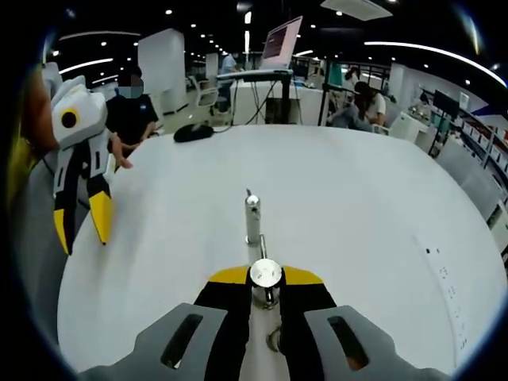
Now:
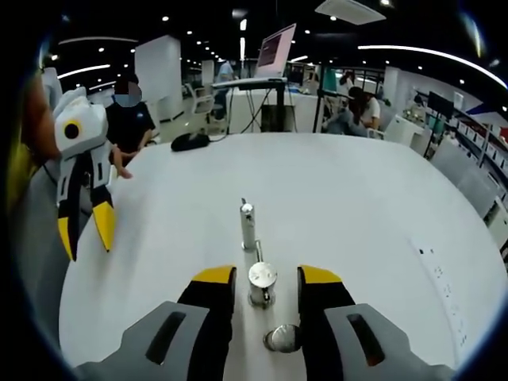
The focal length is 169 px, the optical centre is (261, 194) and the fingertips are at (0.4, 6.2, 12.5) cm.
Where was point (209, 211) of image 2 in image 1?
[212, 203]
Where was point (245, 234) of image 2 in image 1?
[249, 228]
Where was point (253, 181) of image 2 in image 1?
[258, 172]
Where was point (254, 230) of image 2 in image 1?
[259, 224]
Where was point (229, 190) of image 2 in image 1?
[233, 182]
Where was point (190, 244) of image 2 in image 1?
[192, 238]
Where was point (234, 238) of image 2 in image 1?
[237, 232]
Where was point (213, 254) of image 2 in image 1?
[216, 248]
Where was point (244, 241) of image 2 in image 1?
[248, 235]
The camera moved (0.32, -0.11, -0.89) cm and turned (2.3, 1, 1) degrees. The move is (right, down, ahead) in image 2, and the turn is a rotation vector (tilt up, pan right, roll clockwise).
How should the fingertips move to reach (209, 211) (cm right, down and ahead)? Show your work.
Match in image 1: (212, 203)
Lens distortion: small
Without the rotation = (212, 203) rotated by (-2.3, -1, -1) degrees = (209, 211)
Shift in x = 209 - 209 = 0 px, too small to triangulate
Depth by eye: about 23.8 cm
Right of the camera: about -7.7 cm
Down from the camera: about 2.6 cm
From the fingertips = (right, down, depth) - fingertips = (-7.7, 2.6, 23.8) - (0.4, 6.2, 12.5) = (-8.1, -3.6, 11.3) cm
Between the fingers? no
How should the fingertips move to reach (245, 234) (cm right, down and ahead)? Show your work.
Match in image 1: (249, 228)
Lens distortion: small
Without the rotation = (249, 228) rotated by (-2.3, -1, -1) degrees = (247, 235)
Shift in x = 247 - 245 = 2 px, too small to triangulate
Depth by eye: about 17.2 cm
Right of the camera = (x - centre x) * depth / focal length = (245 - 261) * 17.2 / 169 = -1.6 cm
Down from the camera = (y - centre y) * depth / focal length = (234 - 194) * 17.2 / 169 = 4.1 cm
From the fingertips = (right, down, depth) - fingertips = (-1.6, 4.1, 17.2) - (0.4, 6.2, 12.5) = (-2.0, -2.1, 4.7) cm
Between the fingers? no
